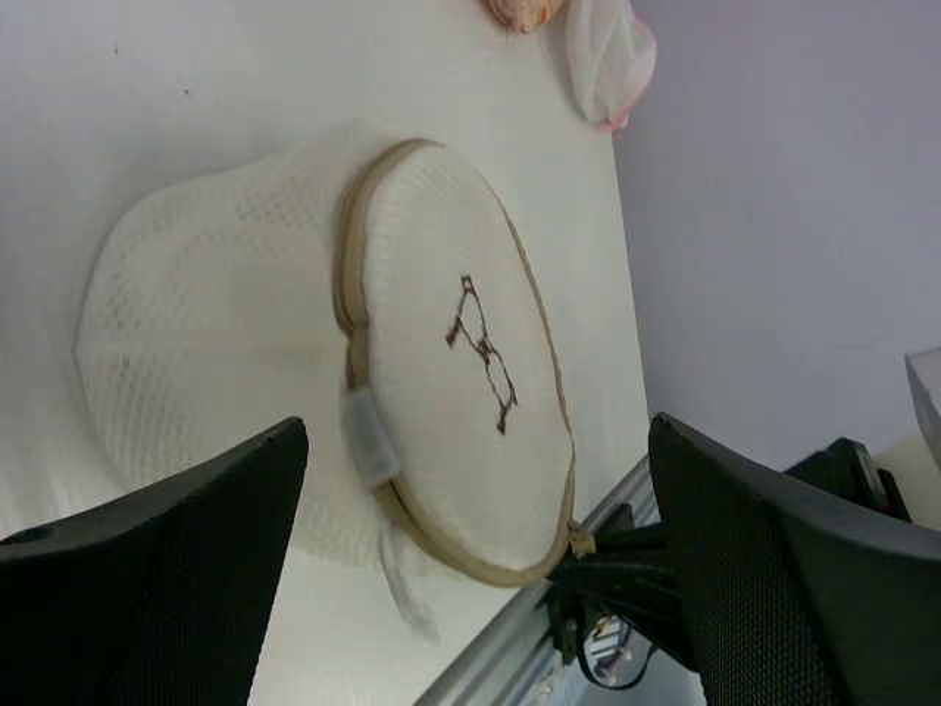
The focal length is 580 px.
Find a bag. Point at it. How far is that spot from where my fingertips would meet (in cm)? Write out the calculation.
Where the fingertips would meet: pixel (472, 428), depth: about 14.9 cm
Bag: pixel (612, 47), depth: about 52.2 cm
Ahead = object depth - fingertip depth = 52.2 - 14.9 = 37.3 cm
Right of the fingertips: about 12.4 cm
Down from the fingertips: about -30.0 cm
Total distance = sqrt(ahead^2 + right^2 + down^2) = sqrt(37.3^2 + 12.4^2 + (-30.0)^2) = 49.4 cm
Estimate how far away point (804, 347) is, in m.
0.697
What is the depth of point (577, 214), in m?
0.596
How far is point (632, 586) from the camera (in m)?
0.234
